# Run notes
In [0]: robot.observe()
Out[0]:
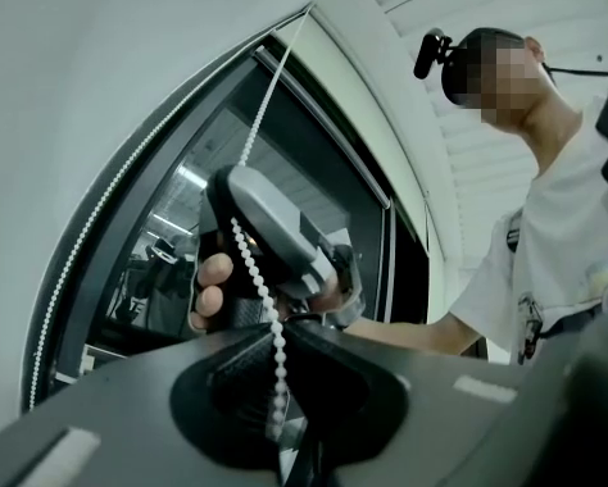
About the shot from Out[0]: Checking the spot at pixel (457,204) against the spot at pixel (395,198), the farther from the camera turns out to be the spot at pixel (457,204).
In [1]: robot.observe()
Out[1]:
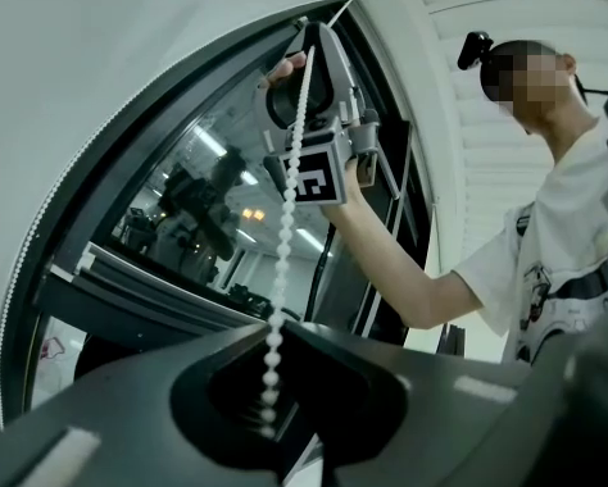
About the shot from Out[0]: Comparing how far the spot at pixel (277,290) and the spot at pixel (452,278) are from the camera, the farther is the spot at pixel (452,278).
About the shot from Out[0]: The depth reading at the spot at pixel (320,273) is 13.6 centimeters.
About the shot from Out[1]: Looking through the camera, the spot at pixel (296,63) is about 13.6 centimeters away.
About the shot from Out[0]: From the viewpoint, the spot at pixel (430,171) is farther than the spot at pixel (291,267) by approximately 126.5 centimeters.
